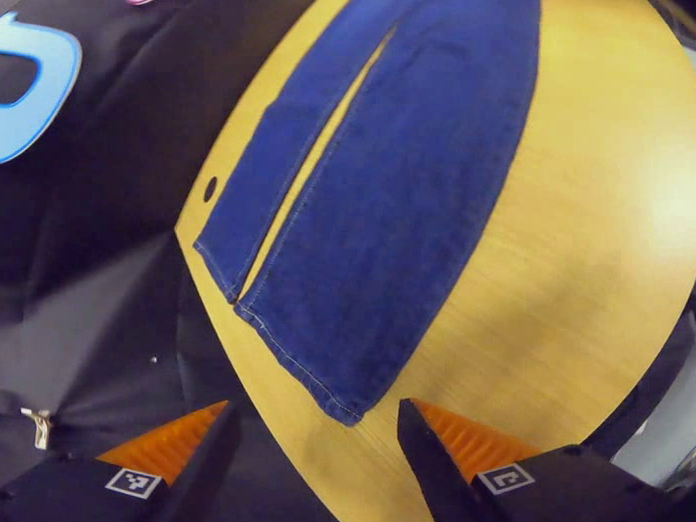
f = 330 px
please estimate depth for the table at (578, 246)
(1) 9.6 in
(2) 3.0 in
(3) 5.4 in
(3)

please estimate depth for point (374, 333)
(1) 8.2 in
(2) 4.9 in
(1)

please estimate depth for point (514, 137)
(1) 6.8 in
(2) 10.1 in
(1)

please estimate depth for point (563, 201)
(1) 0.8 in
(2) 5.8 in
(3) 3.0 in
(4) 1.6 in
(2)

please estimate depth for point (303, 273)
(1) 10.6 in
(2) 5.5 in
(1)

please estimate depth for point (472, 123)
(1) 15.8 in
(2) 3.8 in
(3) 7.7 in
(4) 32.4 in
(3)

